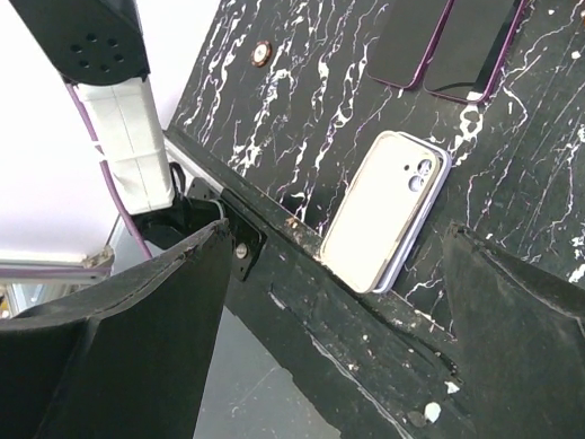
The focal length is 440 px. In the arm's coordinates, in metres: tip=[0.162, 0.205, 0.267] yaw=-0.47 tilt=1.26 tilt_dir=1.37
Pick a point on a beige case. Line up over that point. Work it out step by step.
Beige case: at (379, 208)
Where the gripper would land: (555, 274)
Offset right in the picture ≈ -0.148 m
Offset up in the picture ≈ 0.071 m
Picture right, in the arm's axes = (cos(yaw), sin(yaw)) = (cos(-0.47), sin(-0.47)) = (0.892, -0.453)
Picture up, in the arm's axes = (-sin(yaw), cos(yaw)) = (0.453, 0.892)
Move = offset right * picture right + offset up * picture up = -0.148 * (0.892, -0.453) + 0.071 * (0.453, 0.892) = (-0.100, 0.130) m
New position = tip + move = (0.162, 0.205) + (-0.100, 0.130) = (0.062, 0.335) m
Length of the move = sqrt((-0.100)^2 + 0.130^2) = 0.164 m
Lined up already (within 0.02 m)? 0.164 >= 0.02, so no
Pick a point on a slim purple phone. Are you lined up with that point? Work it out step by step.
Slim purple phone: at (419, 12)
Where the gripper would land: (555, 274)
Offset right in the picture ≈ -0.096 m
Offset up in the picture ≈ 0.275 m
Picture right, in the arm's axes = (cos(yaw), sin(yaw)) = (cos(-0.47), sin(-0.47)) = (0.892, -0.453)
Picture up, in the arm's axes = (-sin(yaw), cos(yaw)) = (0.453, 0.892)
Move = offset right * picture right + offset up * picture up = -0.096 * (0.892, -0.453) + 0.275 * (0.453, 0.892) = (0.039, 0.289) m
New position = tip + move = (0.162, 0.205) + (0.039, 0.289) = (0.201, 0.494) m
Length of the move = sqrt(0.039^2 + 0.289^2) = 0.292 m
Lined up (within 0.02 m)? 0.292 >= 0.02, so no
